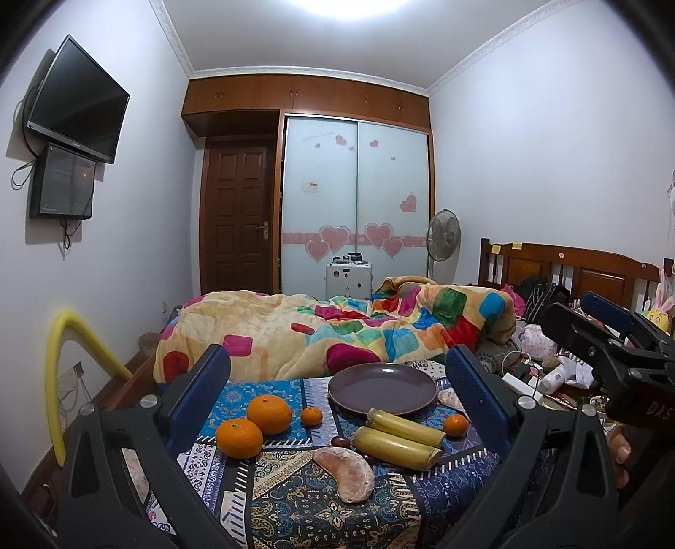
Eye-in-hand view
Does the camera see the spot at pixel (267,219) at a greater distance than the spot at pixel (349,248)? Yes
Depth of the spot at pixel (307,241) from the viewer? Tell me briefly. Estimated at 2.30 m.
I'm trying to figure out if the spot at pixel (454,130) or the spot at pixel (272,428) is closer to the camera. Which? Answer in a sentence. I'd say the spot at pixel (272,428).
